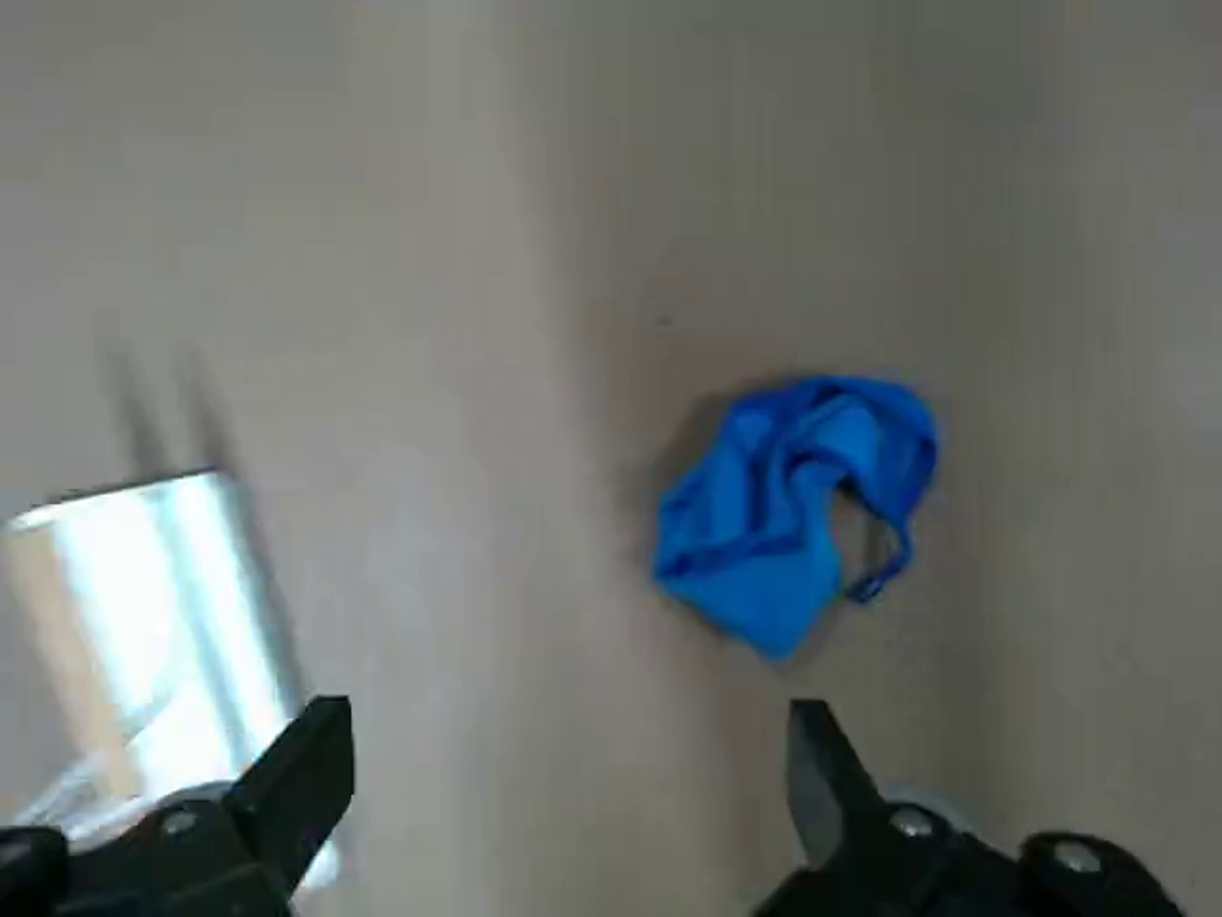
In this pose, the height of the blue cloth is 4.3 cm.
